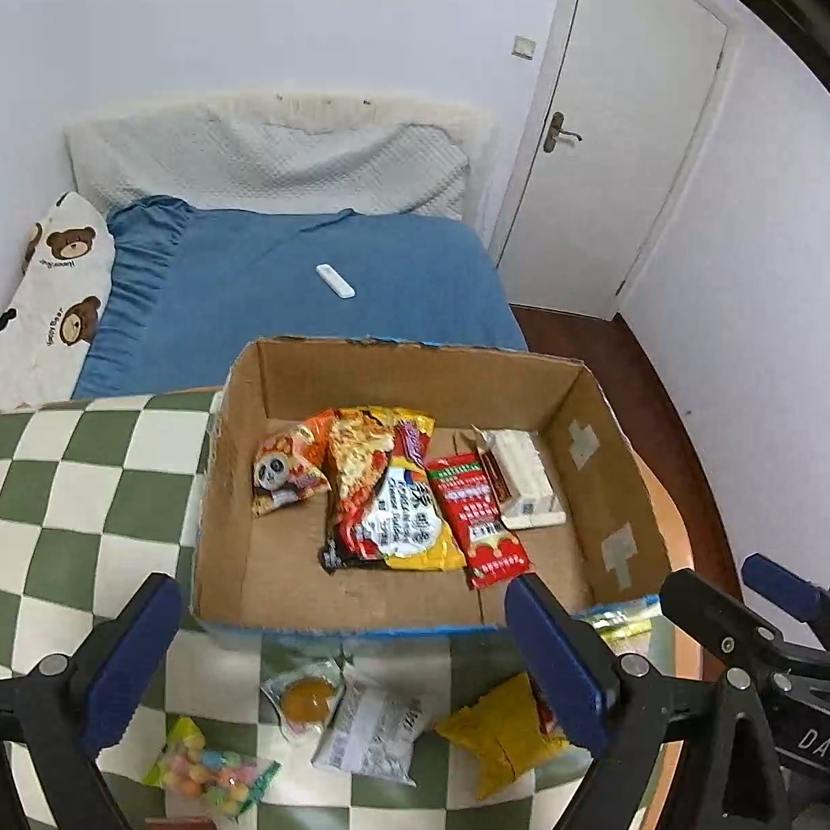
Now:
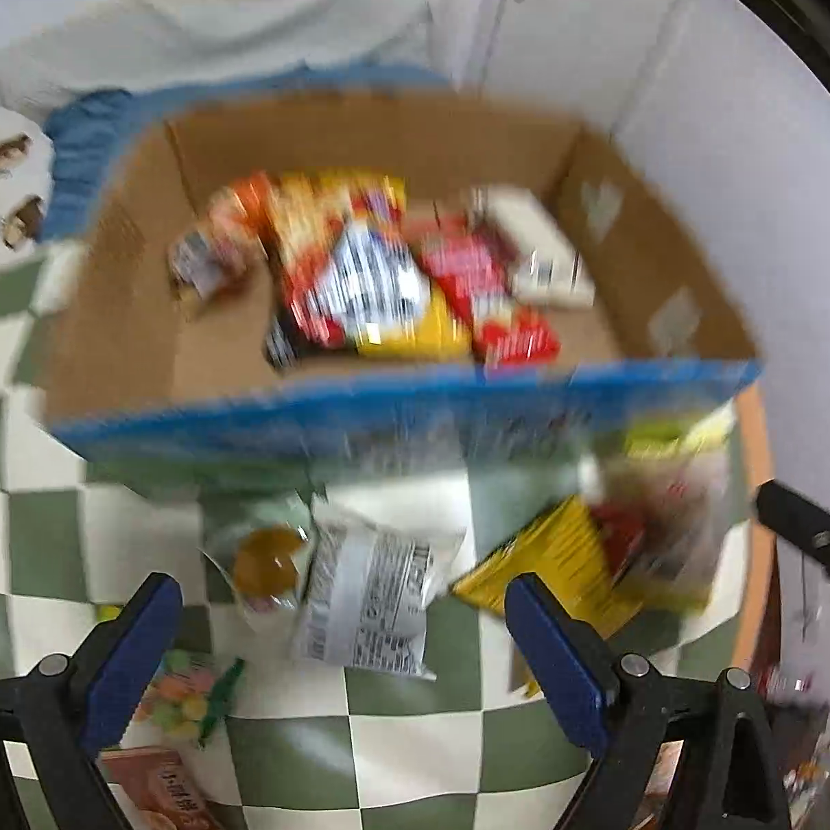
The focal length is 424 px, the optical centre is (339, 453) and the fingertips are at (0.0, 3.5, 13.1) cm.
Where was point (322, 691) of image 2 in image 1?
[333, 788]
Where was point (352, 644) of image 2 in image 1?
[362, 758]
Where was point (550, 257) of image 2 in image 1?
[533, 495]
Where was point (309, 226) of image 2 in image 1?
[360, 462]
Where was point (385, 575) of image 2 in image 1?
[389, 717]
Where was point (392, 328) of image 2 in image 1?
[412, 550]
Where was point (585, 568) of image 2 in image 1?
[525, 720]
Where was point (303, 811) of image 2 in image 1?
out of view
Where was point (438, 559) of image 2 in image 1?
[425, 711]
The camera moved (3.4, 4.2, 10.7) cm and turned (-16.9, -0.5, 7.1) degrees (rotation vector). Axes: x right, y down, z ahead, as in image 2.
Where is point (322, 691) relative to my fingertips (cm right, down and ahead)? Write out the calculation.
In image 1: (333, 788)
Lens distortion: too large to triangulate
Depth: about 20.5 cm
Right of the camera: about -1.0 cm
Down from the camera: about 13.0 cm
From the fingertips = (right, down, depth) - fingertips = (-1.0, 13.0, 20.5) - (0.0, 3.5, 13.1) = (-1.0, 9.5, 7.4) cm
Between the fingers? no
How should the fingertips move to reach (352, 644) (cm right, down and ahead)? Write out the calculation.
In image 1: (362, 758)
Lens distortion: too large to triangulate
Depth: about 20.5 cm
Right of the camera: about 0.7 cm
Down from the camera: about 10.0 cm
From the fingertips = (right, down, depth) - fingertips = (0.7, 10.0, 20.5) - (0.0, 3.5, 13.1) = (0.7, 6.5, 7.4) cm
Between the fingers? no
